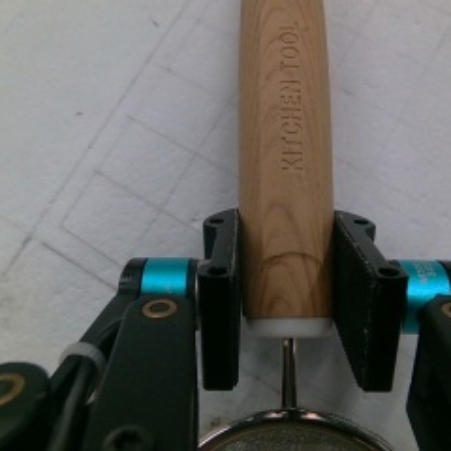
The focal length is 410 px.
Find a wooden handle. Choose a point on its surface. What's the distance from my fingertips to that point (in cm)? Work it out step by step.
Where the fingertips would meet: pixel (281, 252), depth ≈ 11.4 cm
Wooden handle: pixel (286, 207), depth ≈ 8.3 cm
Forward = object depth - fingertip depth = 8.3 - 11.4 = -3.1 cm
Right of the fingertips ≈ -0.1 cm
Down from the fingertips ≈ -1.1 cm
Distance = sqrt(forward^2 + right^2 + down^2) = sqrt((-3.1)^2 + (-0.1)^2 + (-1.1)^2) = 3.3 cm
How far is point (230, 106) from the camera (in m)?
0.127
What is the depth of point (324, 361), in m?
0.110
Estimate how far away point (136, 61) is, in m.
0.133
